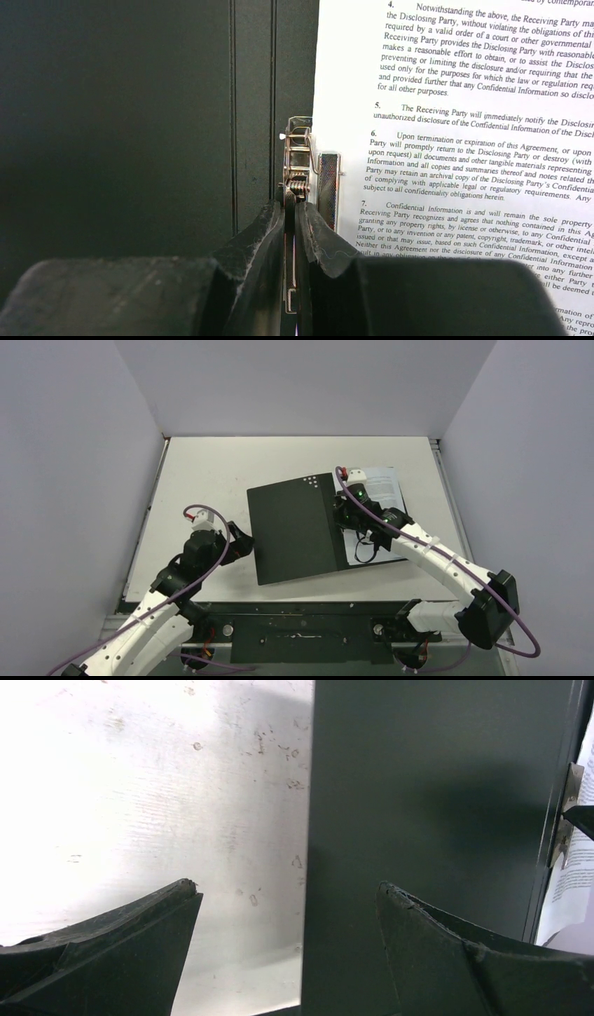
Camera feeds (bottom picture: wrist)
Q: 28 cm forward along the gripper axis — would that still leave it short of the metal clip near column 564, row 824? (yes/no)
A: no
Q: fingertips to the black folder near column 435, row 785 under 9 cm? (yes/no)
A: no
Q: To grab the metal clip near column 564, row 824, do I steer left or right?
A: Right, as far as I can tell.
